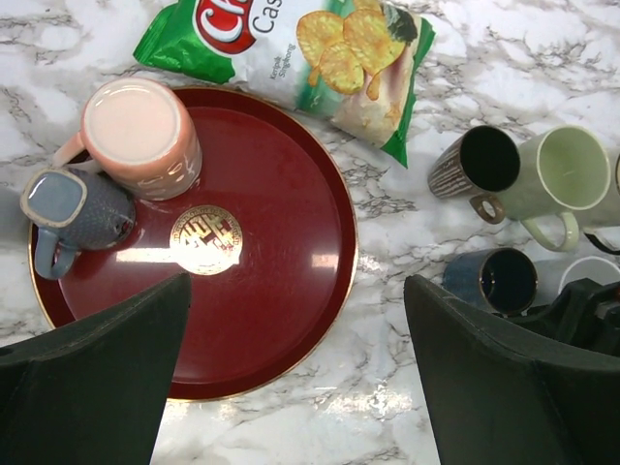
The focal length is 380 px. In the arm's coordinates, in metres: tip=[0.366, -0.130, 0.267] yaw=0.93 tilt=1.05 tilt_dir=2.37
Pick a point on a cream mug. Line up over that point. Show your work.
Cream mug: pixel (137, 133)
Spot straight below the gripper: (256, 293)
Error right in the image ≈ -0.101 m
Error up in the image ≈ 0.123 m
Image right, in the arm's axes = (cos(yaw), sin(yaw)) = (cos(0.93), sin(0.93)) = (0.598, 0.802)
Image up, in the arm's axes = (-sin(yaw), cos(yaw)) = (-0.802, 0.598)
Move = error right * image right + error up * image up = -0.101 * (0.598, 0.802) + 0.123 * (-0.802, 0.598) = (-0.159, -0.007) m
New position = tip + move = (0.366, -0.130) + (-0.159, -0.007) = (0.207, -0.137) m
Length of the move = sqrt((-0.159)^2 + (-0.007)^2) = 0.159 m
Lined up before the move (within 0.02 m)? 0.159 >= 0.02, so no
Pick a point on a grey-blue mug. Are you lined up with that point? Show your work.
Grey-blue mug: pixel (82, 212)
Spot straight below the gripper: (256, 293)
Error right in the image ≈ -0.137 m
Error up in the image ≈ 0.060 m
Image right, in the arm's axes = (cos(yaw), sin(yaw)) = (cos(0.93), sin(0.93)) = (0.598, 0.802)
Image up, in the arm's axes = (-sin(yaw), cos(yaw)) = (-0.802, 0.598)
Move = error right * image right + error up * image up = -0.137 * (0.598, 0.802) + 0.060 * (-0.802, 0.598) = (-0.130, -0.074) m
New position = tip + move = (0.366, -0.130) + (-0.130, -0.074) = (0.236, -0.204) m
Length of the move = sqrt((-0.130)^2 + (-0.074)^2) = 0.150 m
Lined up (within 0.02 m)? 0.150 >= 0.02, so no
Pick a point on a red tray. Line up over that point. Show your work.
Red tray: pixel (265, 220)
Spot straight below the gripper: (256, 293)
Error right in the image ≈ 0.009 m
Error up in the image ≈ 0.075 m
Image right, in the arm's axes = (cos(yaw), sin(yaw)) = (cos(0.93), sin(0.93)) = (0.598, 0.802)
Image up, in the arm's axes = (-sin(yaw), cos(yaw)) = (-0.802, 0.598)
Move = error right * image right + error up * image up = 0.009 * (0.598, 0.802) + 0.075 * (-0.802, 0.598) = (-0.055, 0.052) m
New position = tip + move = (0.366, -0.130) + (-0.055, 0.052) = (0.311, -0.078) m
Length of the move = sqrt((-0.055)^2 + 0.052^2) = 0.076 m
Lined up before the move (within 0.02 m)? 0.076 >= 0.02, so no
